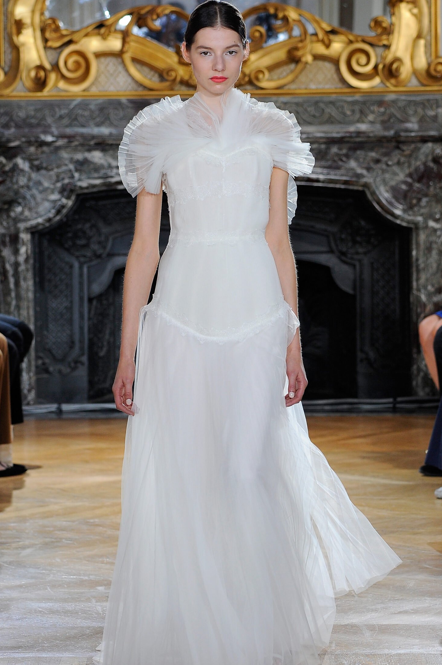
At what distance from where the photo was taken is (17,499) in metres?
7.49

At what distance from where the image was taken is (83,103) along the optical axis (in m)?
13.5

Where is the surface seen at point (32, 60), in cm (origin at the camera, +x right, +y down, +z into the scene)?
(-138, -199, 1360)

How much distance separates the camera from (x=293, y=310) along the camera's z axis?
386cm

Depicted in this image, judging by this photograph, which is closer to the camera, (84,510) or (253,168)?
(253,168)

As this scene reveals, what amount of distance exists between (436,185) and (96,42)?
107 inches

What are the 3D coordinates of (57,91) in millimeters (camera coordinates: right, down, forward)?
(-1197, -1764, 13639)

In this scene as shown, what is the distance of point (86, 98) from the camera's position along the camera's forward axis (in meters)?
13.6

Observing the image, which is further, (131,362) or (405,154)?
(405,154)

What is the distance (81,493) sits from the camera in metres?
7.72

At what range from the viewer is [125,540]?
362 centimetres

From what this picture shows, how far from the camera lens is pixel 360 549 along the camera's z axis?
4.21m

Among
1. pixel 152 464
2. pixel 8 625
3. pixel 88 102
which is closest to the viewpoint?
pixel 152 464

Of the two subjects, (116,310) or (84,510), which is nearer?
(84,510)

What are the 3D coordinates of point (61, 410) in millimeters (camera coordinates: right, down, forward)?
(-1179, 576, 13725)

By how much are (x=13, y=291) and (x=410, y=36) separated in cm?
346

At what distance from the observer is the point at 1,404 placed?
8.20 metres

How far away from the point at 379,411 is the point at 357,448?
11.8ft

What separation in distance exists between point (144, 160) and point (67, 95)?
988 centimetres

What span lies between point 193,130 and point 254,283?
333 millimetres

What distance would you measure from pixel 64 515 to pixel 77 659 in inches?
118

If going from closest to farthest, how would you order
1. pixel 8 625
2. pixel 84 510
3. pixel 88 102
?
pixel 8 625
pixel 84 510
pixel 88 102

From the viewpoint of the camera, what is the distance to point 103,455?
9773mm
